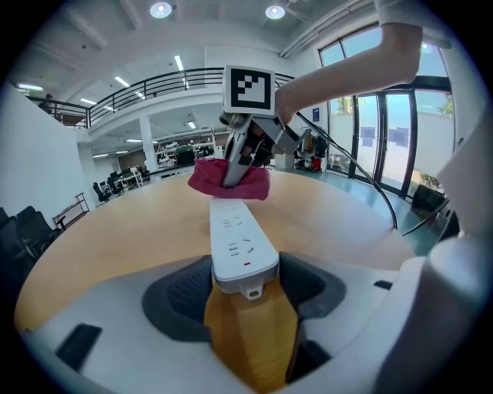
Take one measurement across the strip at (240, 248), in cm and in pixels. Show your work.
True size: about 5.5 cm
Endpoints: (211, 250), (274, 247)
Size in pixels = sqrt((274 - 211)^2 + (250 - 247)^2) = 63 px
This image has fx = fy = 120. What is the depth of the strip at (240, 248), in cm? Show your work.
Depth = focal length * true size / size in pixels = 120 * 5.5 / 63 = 10.5 cm
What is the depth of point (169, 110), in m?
2.476
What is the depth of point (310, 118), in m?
3.299
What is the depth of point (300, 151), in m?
3.856
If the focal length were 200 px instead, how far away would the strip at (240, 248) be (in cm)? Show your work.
Depth = focal length * true size / size in pixels = 200 * 5.5 / 63 = 17.5 cm
